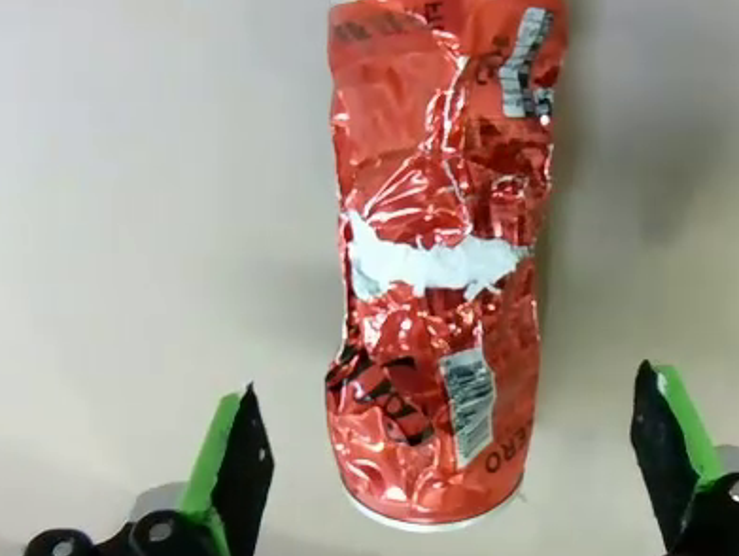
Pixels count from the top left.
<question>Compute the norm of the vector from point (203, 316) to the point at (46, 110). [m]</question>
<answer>Going straight from point (203, 316) to the point at (46, 110) covers 0.086 meters.</answer>
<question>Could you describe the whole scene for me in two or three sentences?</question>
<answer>A crumpled red can with a torn white patch across its middle lies on a plain, pale surface. Two black and green gripper fingers reach in from the lower left and lower right corners. Soft shadows fall across the surface around the can.</answer>
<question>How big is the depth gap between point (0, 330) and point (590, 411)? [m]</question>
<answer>The camera's distance to point (0, 330) is greater than its distance to point (590, 411) by 0.066 meters.</answer>
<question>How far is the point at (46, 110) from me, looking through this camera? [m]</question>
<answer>Looking through the camera, the point at (46, 110) is about 0.205 meters away.</answer>
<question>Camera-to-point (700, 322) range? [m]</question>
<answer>The distance from the camera to point (700, 322) is 0.162 meters.</answer>
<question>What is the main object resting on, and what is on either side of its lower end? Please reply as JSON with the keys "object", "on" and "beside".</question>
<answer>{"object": "crumpled red can", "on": "plain pale surface", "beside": ["left gripper finger", "right gripper finger"]}</answer>
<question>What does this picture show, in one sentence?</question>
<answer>It shows a dented red can on a pale surface, with the two fingers of an open gripper on either side of its lower end.</answer>
